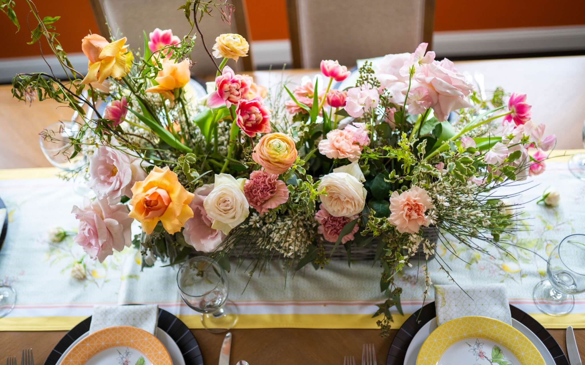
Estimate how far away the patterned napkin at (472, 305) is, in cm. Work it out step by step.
Edges: (435, 306), (509, 304)
Actual size ≈ 15.2 cm
Size in pixels = sqrt((509 - 435)^2 + (306 - 304)^2) = 74 px
Focal length ≈ 410 px
Distance = focal length * actual size / size in pixels = 410 * 15.2 / 74 = 84.2 cm
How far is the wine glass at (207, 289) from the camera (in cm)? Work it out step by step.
Edges: (196, 256), (219, 333)
Actual size ≈ 16.0 cm
Size in pixels = sqrt((219 - 196)^2 + (333 - 256)^2) = 80 px
Distance = focal length * actual size / size in pixels = 410 * 16.0 / 80 = 82.0 cm
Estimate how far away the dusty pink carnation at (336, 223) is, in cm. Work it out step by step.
Edges: (314, 217), (357, 230)
Actual size ≈ 8.6 cm
Size in pixels = sqrt((357 - 314)^2 + (230 - 217)^2) = 45 px
Distance = focal length * actual size / size in pixels = 410 * 8.6 / 45 = 78.4 cm
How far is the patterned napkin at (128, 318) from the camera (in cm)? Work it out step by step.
Edges: (91, 318), (157, 319)
Actual size ≈ 14.0 cm
Size in pixels = sqrt((157 - 91)^2 + (319 - 318)^2) = 66 px
Distance = focal length * actual size / size in pixels = 410 * 14.0 / 66 = 87.0 cm
